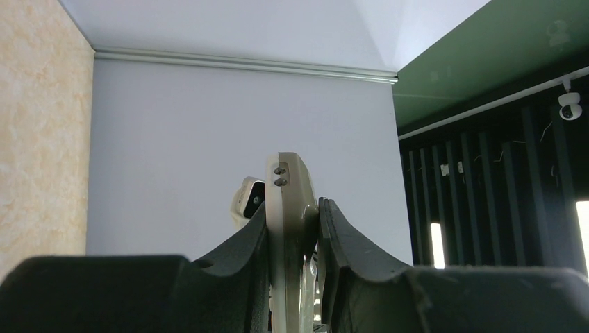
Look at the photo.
**quick check: pixel <166, 71> or pixel <540, 219> closer to cam?**
pixel <166, 71>

**Pixel <285, 77> closer than 60 cm to the lens?**
no

**I need to know if pixel <133, 29> is closer than 37 cm to the camera.**
no

**What's the difference between how far pixel <458, 135> is and how far pixel <560, 273> is from the camera? In cm, please. Round it.**
224

